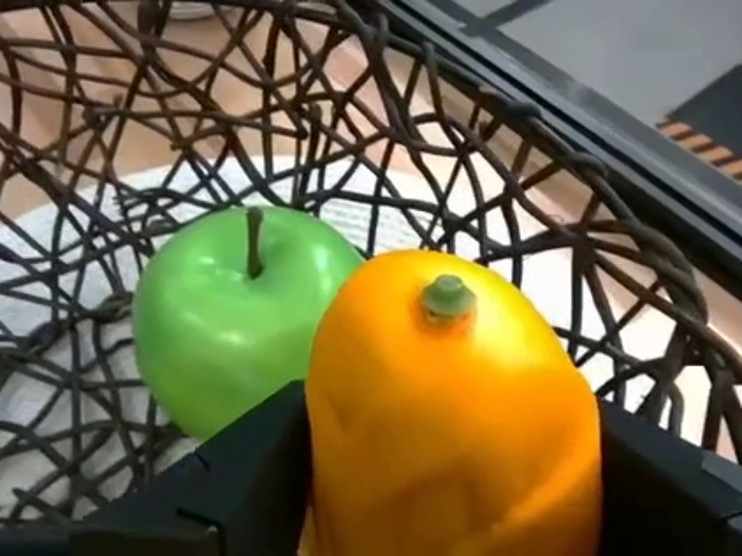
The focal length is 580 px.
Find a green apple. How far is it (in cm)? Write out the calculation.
Pixel: (245, 275)
Endpoints: (139, 368), (345, 239)
Apparent size = √((345 - 139)² + (368 - 239)²) = 243 px
Physical size ≈ 7.5 cm
Distance = focal length × physical size / apparent size = 580 × 7.5 / 243 = 17.9 cm
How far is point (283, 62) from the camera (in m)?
0.358
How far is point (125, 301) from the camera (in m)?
0.248
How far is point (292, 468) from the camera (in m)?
0.087
